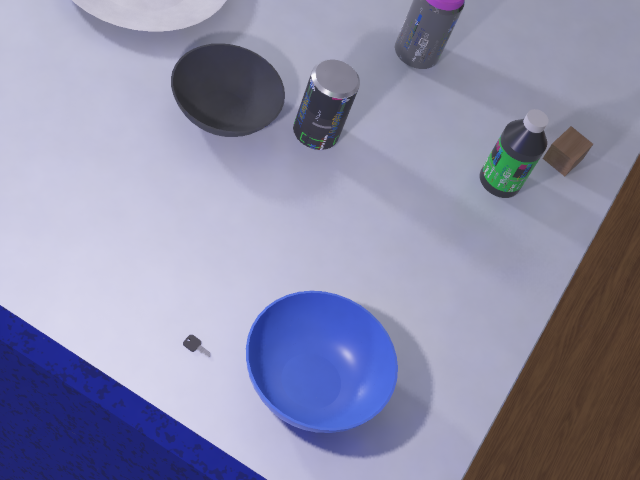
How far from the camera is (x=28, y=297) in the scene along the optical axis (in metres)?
1.457

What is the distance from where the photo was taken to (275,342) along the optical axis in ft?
4.871

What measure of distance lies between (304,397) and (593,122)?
0.679m

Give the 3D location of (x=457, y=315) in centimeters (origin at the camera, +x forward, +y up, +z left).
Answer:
(158.9, -9.9, -17.9)

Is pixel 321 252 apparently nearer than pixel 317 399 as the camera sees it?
No

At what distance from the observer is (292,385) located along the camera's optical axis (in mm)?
1471

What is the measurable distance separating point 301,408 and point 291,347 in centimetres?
8.1

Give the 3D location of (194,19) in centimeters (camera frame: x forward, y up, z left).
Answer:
(173.6, 31.4, 17.9)

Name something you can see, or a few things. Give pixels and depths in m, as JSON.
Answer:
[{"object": "block", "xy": [567, 151], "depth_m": 1.744}, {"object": "key", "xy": [195, 345], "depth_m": 1.471}]

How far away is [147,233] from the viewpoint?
154.6 centimetres

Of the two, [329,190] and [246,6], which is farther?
[246,6]

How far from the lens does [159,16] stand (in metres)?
1.740

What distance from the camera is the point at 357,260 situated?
1.599 m

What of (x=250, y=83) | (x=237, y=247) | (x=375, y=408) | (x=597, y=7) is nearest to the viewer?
(x=375, y=408)

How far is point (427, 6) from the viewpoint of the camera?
1.713 metres

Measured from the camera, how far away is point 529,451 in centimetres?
250.7

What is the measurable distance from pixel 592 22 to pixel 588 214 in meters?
0.391

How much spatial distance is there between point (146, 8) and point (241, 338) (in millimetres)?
542
